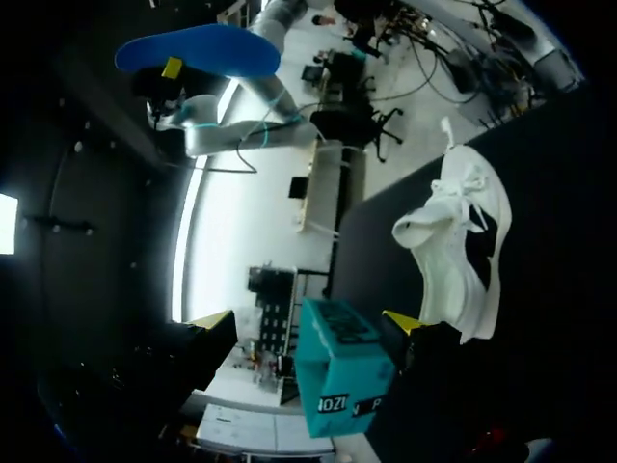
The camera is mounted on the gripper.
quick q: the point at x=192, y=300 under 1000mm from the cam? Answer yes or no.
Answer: No.
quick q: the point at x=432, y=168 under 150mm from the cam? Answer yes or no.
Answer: No.
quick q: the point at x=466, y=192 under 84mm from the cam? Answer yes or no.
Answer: No.
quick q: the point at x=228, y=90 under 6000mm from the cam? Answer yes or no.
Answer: Yes.
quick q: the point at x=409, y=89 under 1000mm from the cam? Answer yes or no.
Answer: No.
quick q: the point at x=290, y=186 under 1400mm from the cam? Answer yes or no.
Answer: No.
